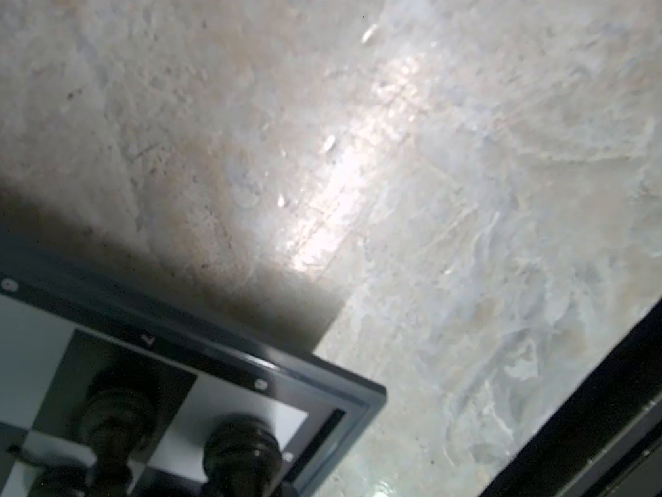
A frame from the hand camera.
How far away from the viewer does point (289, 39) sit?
8.9 cm

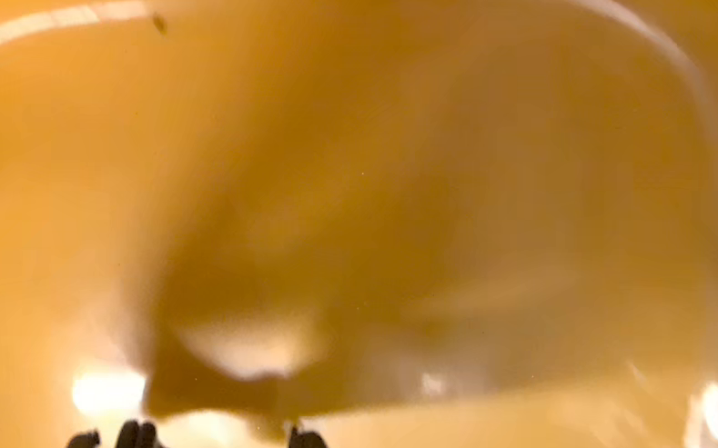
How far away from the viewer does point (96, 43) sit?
8.6 cm

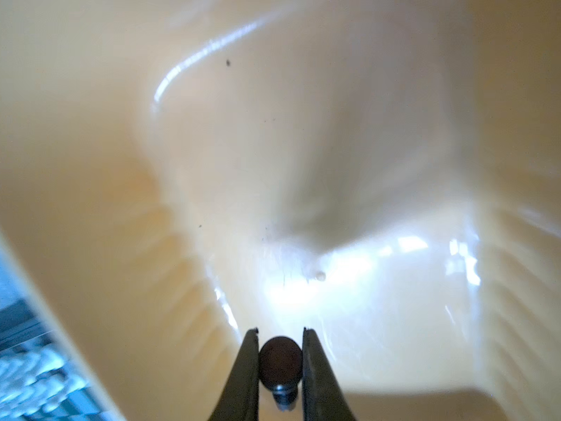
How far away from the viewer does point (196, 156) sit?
11.8 cm

